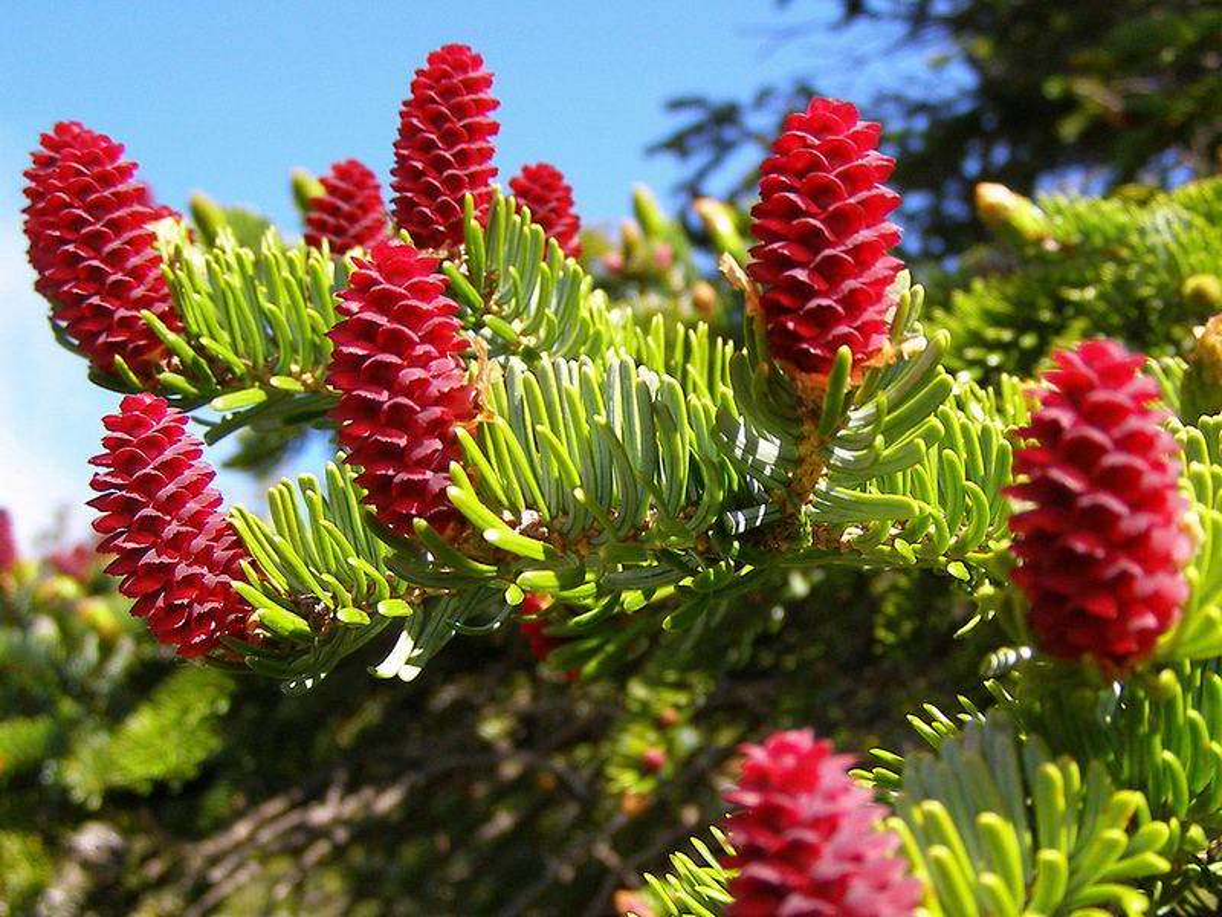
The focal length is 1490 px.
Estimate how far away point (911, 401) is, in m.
0.184
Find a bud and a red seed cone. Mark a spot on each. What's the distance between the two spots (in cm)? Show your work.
Bud: pixel (1010, 216), depth ≈ 31.6 cm
Red seed cone: pixel (1099, 512), depth ≈ 16.1 cm
Difference in the image plane ≈ 6.5 cm
Depth difference = 31.6 - 16.1 = 15.5 cm
Straight-line distance = √(difference in the image plane² + depth difference²) = √(6.5² + 15.5²) = 16.8 cm
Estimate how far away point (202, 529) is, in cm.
19.9
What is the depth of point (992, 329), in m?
0.321
